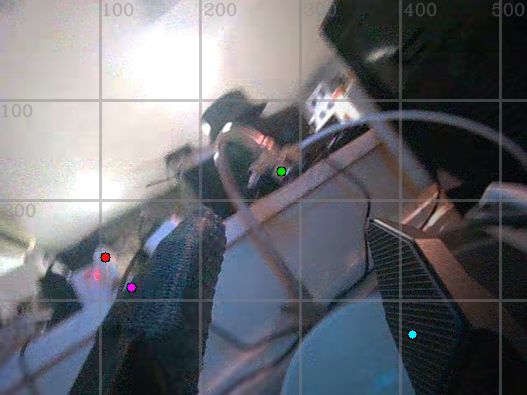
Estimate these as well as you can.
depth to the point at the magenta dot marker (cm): 7
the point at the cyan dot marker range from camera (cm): 8
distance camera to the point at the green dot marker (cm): 38
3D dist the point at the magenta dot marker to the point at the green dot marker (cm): 32
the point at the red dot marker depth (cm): 52
